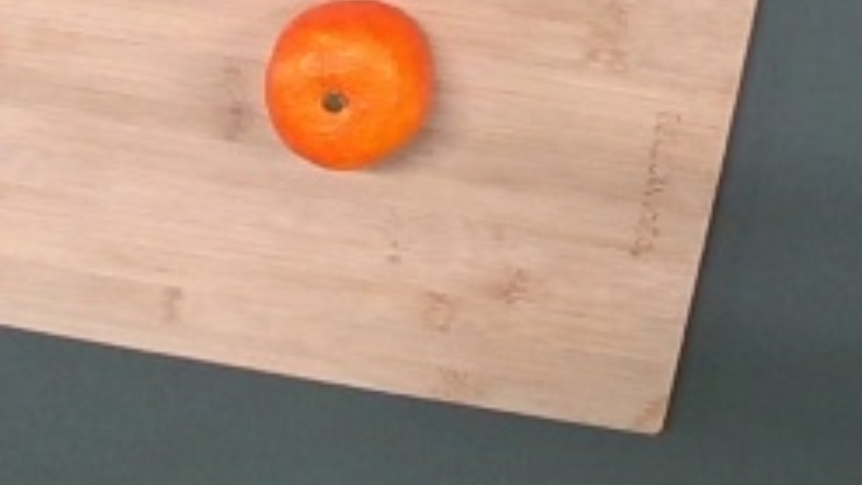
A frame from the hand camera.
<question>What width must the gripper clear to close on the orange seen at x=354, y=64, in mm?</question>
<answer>65 millimetres</answer>
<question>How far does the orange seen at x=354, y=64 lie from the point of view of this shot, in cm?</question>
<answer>53.0 centimetres</answer>
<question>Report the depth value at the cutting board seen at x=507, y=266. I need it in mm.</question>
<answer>606 millimetres</answer>
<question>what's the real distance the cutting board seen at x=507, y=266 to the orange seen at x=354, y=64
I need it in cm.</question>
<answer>13.4 centimetres</answer>
